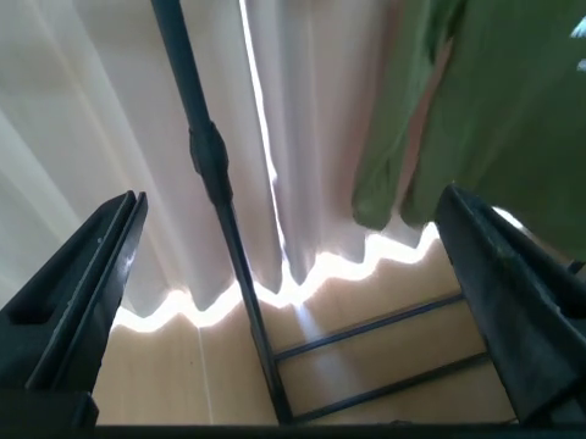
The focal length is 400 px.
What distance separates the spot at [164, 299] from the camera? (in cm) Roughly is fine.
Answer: The depth is 113 cm.
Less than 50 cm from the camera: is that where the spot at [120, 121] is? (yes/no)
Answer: no
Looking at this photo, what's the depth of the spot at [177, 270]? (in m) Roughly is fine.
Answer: The spot at [177, 270] sits about 0.99 m away.
